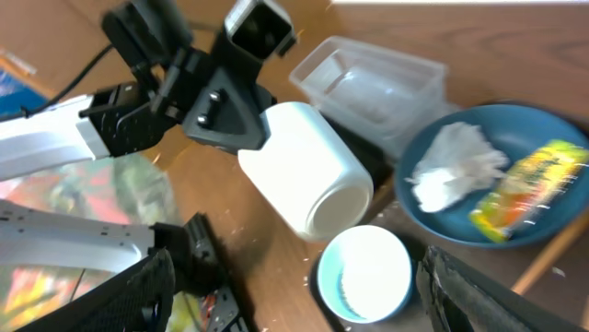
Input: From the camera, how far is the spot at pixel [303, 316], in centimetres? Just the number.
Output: 42.8
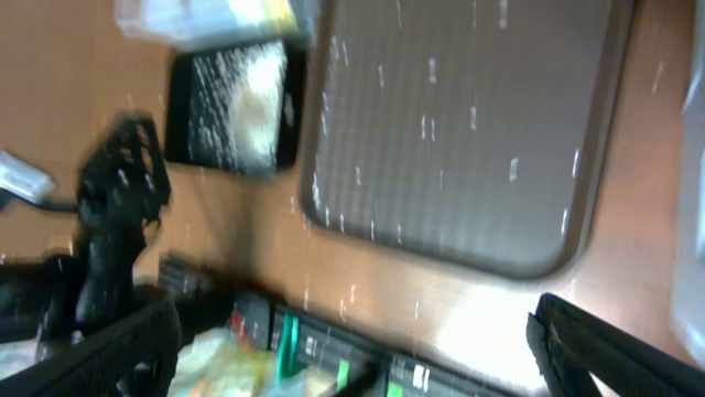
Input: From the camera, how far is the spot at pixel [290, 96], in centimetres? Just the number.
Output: 44.1
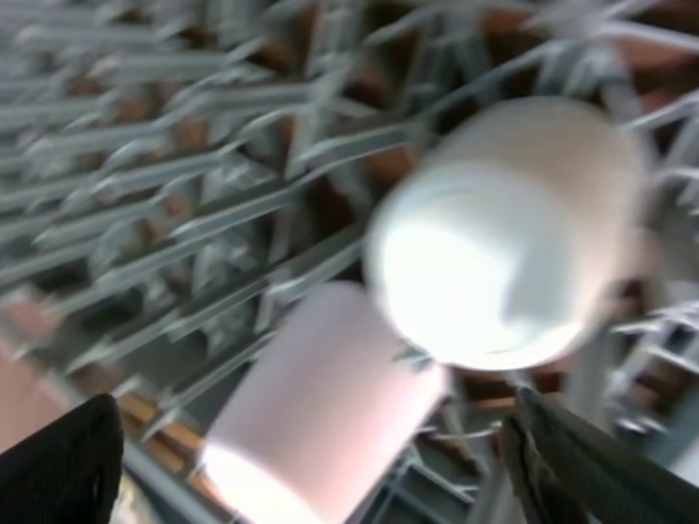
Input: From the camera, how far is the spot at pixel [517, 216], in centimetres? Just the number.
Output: 14.2
